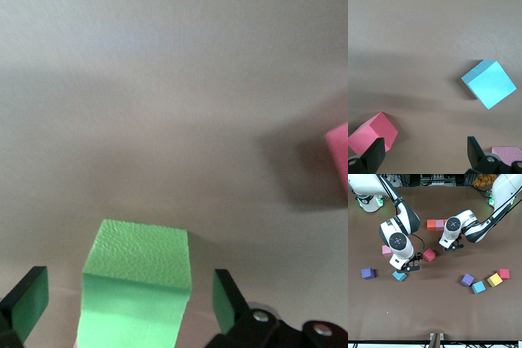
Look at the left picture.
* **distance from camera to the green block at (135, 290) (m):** 0.15
